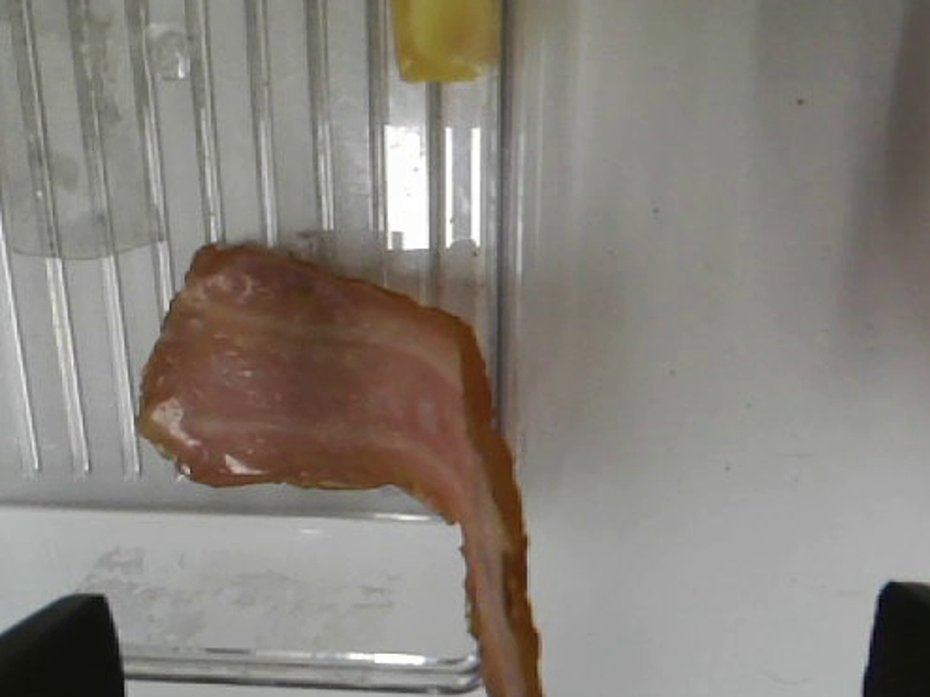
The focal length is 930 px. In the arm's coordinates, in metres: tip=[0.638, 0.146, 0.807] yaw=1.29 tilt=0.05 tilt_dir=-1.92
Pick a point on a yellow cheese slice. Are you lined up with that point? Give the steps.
Yellow cheese slice: pixel (445, 34)
Where the gripper would land: (492, 655)
Gap right in the image ~ -0.012 m
Gap up in the image ~ 0.076 m
Image right, in the arm's axes = (cos(yaw), sin(yaw)) = (cos(1.29), sin(1.29)) = (0.277, 0.961)
Image up, in the arm's axes = (-sin(yaw), cos(yaw)) = (-0.961, 0.277)
Move = gap right * image right + gap up * image up = -0.012 * (0.277, 0.961) + 0.076 * (-0.961, 0.277) = (-0.076, 0.010) m
New position = tip + move = (0.638, 0.146) + (-0.076, 0.010) = (0.562, 0.156) m
Distance to move = sqrt((-0.076)**2 + 0.010**2) = 0.077 m
Lined up (within 0.02 m)? 0.077 >= 0.02, so no
